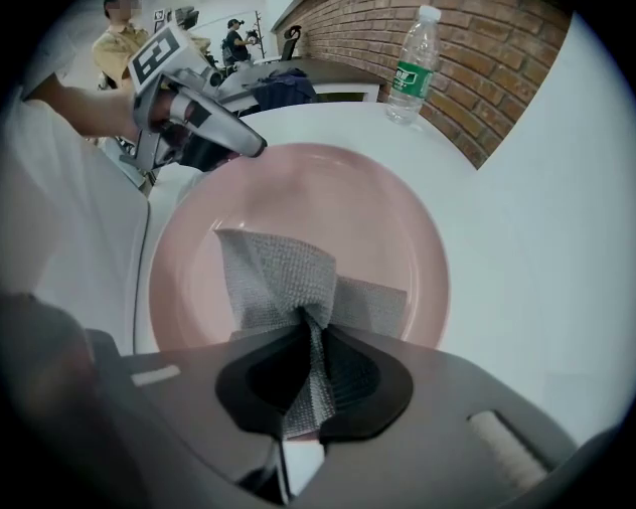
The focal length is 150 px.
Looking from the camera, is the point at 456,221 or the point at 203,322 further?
the point at 456,221

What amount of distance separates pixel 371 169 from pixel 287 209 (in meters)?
0.10

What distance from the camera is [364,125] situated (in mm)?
216

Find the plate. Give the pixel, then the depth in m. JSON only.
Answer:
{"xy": [329, 199], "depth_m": 0.152}

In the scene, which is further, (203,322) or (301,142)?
(301,142)

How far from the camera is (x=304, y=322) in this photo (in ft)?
0.32

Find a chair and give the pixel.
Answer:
(290,45)

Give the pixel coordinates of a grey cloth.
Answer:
(284,280)

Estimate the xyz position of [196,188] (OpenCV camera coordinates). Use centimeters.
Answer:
(-13.4, -7.2, 13.2)

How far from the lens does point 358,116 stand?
0.753 ft

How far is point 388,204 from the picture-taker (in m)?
0.13

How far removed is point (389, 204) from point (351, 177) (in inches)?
1.91

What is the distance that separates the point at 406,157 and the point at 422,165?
0.03 metres

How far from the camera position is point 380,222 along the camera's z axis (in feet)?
0.44

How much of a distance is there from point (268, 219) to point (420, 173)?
21.2cm

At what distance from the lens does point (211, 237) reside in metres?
0.14

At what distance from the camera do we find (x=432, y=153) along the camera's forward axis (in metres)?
0.19

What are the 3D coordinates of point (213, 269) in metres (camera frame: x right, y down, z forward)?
(-0.103, 0.015, 0.133)

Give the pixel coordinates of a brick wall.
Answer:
[440,49]

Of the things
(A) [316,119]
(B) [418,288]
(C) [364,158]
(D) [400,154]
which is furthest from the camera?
(A) [316,119]

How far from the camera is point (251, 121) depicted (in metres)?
0.23
